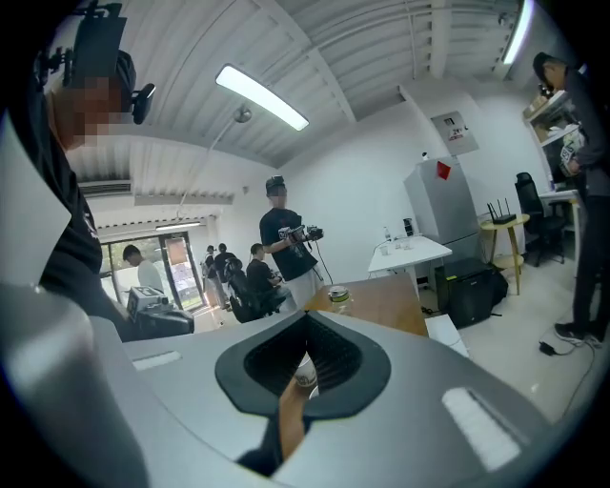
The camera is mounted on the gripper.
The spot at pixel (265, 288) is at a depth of 171.7 cm.
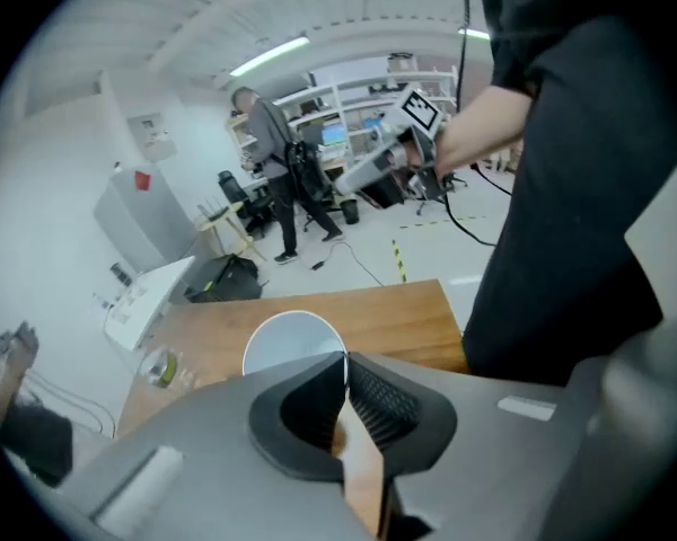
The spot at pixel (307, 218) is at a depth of 254.0 cm.
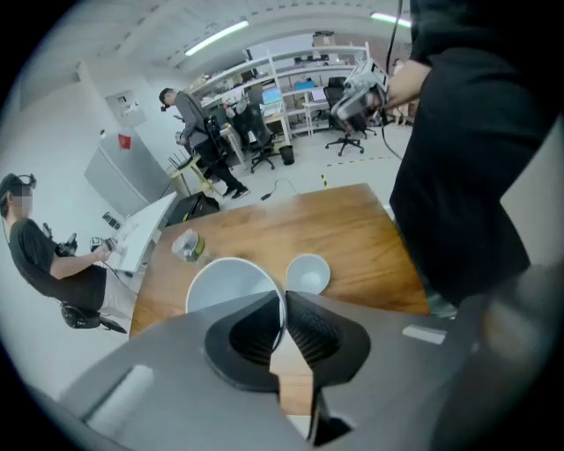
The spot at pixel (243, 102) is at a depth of 128.2 cm.
